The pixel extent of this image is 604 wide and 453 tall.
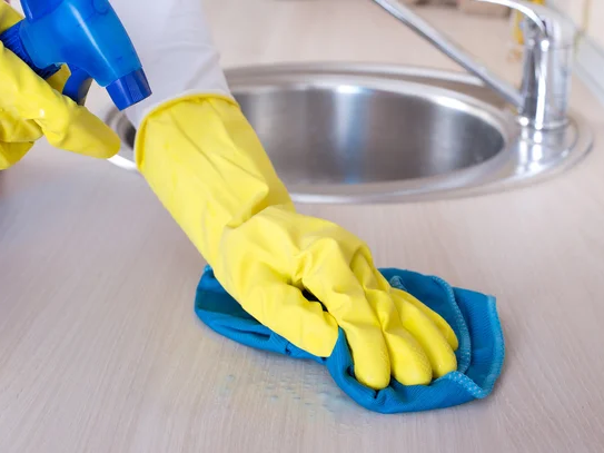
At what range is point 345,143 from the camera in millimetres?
1326

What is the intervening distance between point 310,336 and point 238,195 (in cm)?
15

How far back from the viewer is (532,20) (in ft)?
3.21

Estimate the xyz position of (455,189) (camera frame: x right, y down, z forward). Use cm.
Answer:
(17, -4, 87)

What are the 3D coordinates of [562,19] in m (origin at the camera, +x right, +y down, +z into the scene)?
(0.32, -0.25, 0.97)

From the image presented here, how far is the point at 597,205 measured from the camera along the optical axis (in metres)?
0.82

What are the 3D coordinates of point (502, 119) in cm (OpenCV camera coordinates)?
(27, -15, 109)

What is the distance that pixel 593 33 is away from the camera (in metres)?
1.24

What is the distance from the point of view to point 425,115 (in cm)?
124

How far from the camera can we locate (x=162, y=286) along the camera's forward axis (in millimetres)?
685

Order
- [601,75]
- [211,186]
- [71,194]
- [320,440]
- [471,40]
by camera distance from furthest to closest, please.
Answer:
[471,40] → [601,75] → [71,194] → [211,186] → [320,440]

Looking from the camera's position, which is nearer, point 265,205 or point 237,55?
point 265,205

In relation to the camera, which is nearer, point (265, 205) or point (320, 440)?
point (320, 440)

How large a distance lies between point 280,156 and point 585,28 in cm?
53

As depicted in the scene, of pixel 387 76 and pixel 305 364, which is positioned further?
pixel 387 76

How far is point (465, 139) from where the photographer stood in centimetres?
119

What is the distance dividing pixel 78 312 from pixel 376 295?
25 cm

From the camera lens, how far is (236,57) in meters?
1.35

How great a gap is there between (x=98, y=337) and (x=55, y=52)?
0.72ft

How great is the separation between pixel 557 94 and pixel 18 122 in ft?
2.21

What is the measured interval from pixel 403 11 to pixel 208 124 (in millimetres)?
389

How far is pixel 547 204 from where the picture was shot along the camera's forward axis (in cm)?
83

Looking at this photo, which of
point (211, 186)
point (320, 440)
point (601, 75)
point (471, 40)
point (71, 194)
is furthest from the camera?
point (471, 40)
